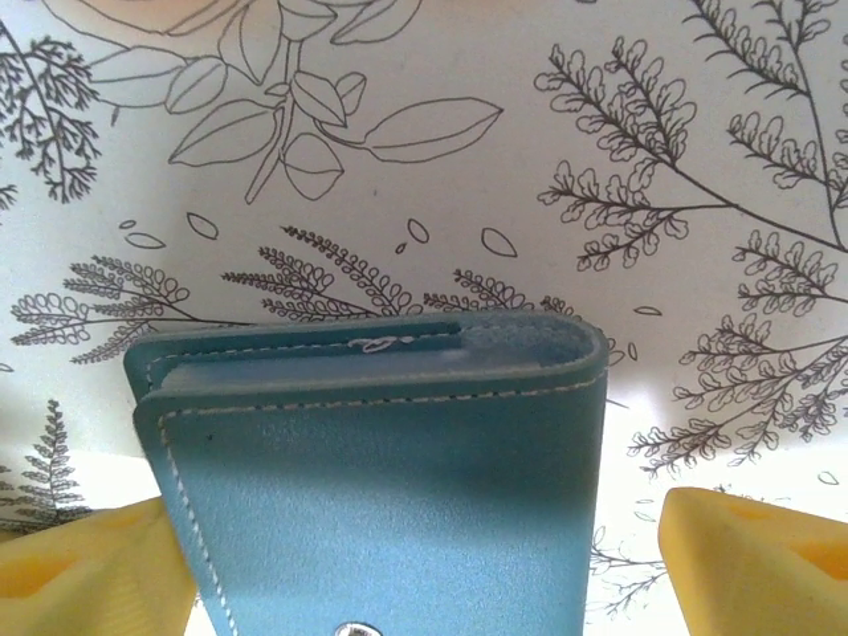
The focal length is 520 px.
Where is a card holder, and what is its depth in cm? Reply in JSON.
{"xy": [378, 476], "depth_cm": 7.7}
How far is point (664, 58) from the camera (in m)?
0.07
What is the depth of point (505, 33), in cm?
7.1
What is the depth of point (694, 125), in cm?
7.7
